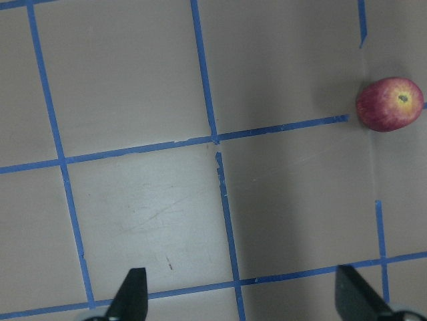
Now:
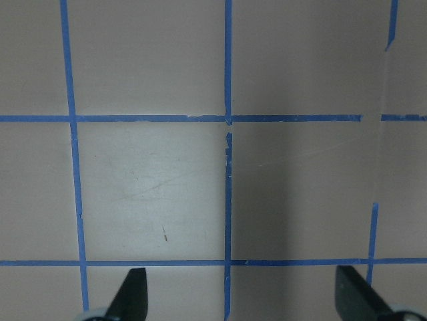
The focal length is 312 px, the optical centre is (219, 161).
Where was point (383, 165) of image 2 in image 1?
[378, 161]
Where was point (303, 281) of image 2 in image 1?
[318, 292]
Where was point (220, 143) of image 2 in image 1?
[211, 164]
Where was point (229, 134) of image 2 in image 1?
[218, 154]
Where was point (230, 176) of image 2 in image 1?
[226, 195]
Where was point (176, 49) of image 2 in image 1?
[153, 78]
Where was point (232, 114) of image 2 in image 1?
[218, 133]
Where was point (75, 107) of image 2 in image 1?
[63, 149]
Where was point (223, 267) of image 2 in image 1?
[233, 288]
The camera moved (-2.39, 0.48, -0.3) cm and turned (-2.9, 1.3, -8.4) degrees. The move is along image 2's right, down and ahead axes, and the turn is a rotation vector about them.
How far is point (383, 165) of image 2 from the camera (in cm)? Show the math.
In image 1: (378, 161)
Lens distortion: small
Corrected for the turn = (378, 161) rotated by (2.9, -1.3, 8.4) degrees = (369, 168)
Parallax in x = 369 - 383 = -14 px
Pixels from centre = 369 - 219 = 150 px
Depth = (focal length * move right - pixels from centre * move ahead) / parallax = (312 * (-2.39) - 150 * (-0.3)) / (-14) = (-745.68 - (-45)) / (-14) = -700.68 / (-14) = 50.0 cm
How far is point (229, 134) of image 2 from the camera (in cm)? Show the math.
In image 1: (218, 154)
Lens distortion: small
Corrected for the turn = (218, 154) rotated by (2.9, -1.3, 8.4) degrees = (213, 138)
Parallax in x = 213 - 229 = -16 px
Pixels from centre = 213 - 219 = -6 px
Depth = (focal length * move right - pixels from centre * move ahead) / parallax = (312 * (-2.39) - (-6) * (-0.3)) / (-16) = (-745.68 - 1.8) / (-16) = -747.48 / (-16) = 46.7 cm
